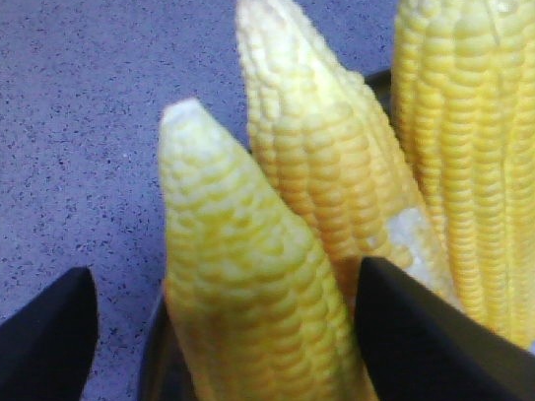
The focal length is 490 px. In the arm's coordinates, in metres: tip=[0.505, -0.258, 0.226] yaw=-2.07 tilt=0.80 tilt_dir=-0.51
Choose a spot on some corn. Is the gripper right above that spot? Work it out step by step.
Corn: at (259, 315)
Spot straight below the gripper: (225, 295)
Error right in the picture ≈ 0.007 m
Error up in the picture ≈ -0.008 m
Picture right, in the arm's axes = (cos(yaw), sin(yaw)) = (cos(-2.07), sin(-2.07)) = (-0.479, -0.878)
Picture up, in the arm's axes = (-sin(yaw), cos(yaw)) = (0.878, -0.479)
Move = error right × picture right + error up × picture up = 0.007 × (-0.479, -0.878) + (-0.008) × (0.878, -0.479) = (-0.010, -0.002) m
Target = tip + move = (0.505, -0.258) + (-0.010, -0.002) = (0.495, -0.260) m
Distance to move = √((-0.010)² + (-0.002)²) = 0.010 m
Lined up (within 0.02 m)? 0.010 < 0.02, so yes
